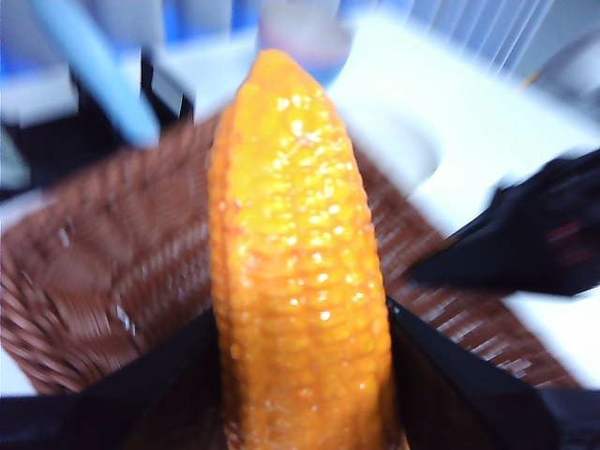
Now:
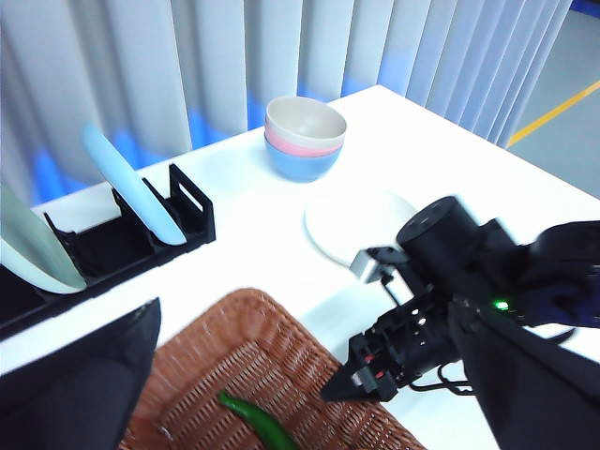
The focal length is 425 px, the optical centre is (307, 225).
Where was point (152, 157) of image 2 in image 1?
[119, 46]
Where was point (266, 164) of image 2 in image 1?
hidden
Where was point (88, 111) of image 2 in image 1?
out of view
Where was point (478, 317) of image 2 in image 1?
on the gripper
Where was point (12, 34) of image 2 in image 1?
out of view
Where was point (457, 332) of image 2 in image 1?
on the gripper
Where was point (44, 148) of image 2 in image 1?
out of view
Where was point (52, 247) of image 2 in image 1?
out of view
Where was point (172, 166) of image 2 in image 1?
[144, 48]
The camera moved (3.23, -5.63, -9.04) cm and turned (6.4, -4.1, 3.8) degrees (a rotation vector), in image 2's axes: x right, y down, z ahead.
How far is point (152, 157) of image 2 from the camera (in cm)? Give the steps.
Match in image 1: (119, 46)
Lens distortion: small
Without the rotation = (119, 46) rotated by (-6.4, 4.1, -3.8) degrees = (151, 115)
Disparity in y = 115 − 157 = -42 px
Pixels from centre = 115 − 225 = -110 px
Depth = (focal length × move down − pixels from centre × move ahead) / disparity = (425 × (-5.63) − (-110) × (-9.04)) / (-42) = (-2392.75 − 994.4) / (-42) = -3387.15 / (-42) = 80.6 cm
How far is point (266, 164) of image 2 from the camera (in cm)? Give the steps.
Match in image 1: hidden, so can't triangulate
Depth ≈ 82.7 cm
